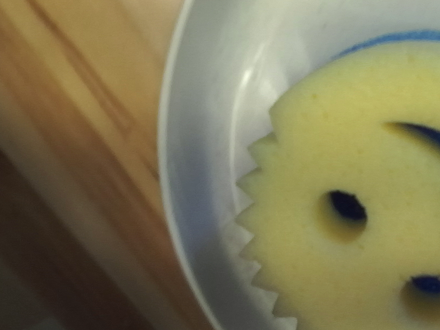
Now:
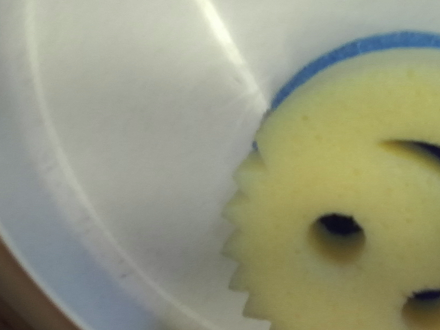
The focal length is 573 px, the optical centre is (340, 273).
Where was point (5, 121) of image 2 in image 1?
[200, 188]
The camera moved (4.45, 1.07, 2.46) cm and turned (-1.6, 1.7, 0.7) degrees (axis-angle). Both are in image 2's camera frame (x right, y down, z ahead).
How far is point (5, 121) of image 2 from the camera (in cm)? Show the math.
Match in image 1: (200, 188)
Lens distortion: small
Without the rotation = (200, 188) rotated by (1.6, -1.7, -0.7) degrees = (180, 173)
Parallax in x = 180 - 5 = 175 px
Pixels from centre = 180 - 340 = -160 px
Depth = (focal length · move right - pixels from centre · move ahead) / parallax = (573 · 4.45 - (-160) · 2.46) / 175 = (2549.85 - (-393.6)) / 175 = 2943.45 / 175 = 16.8 cm
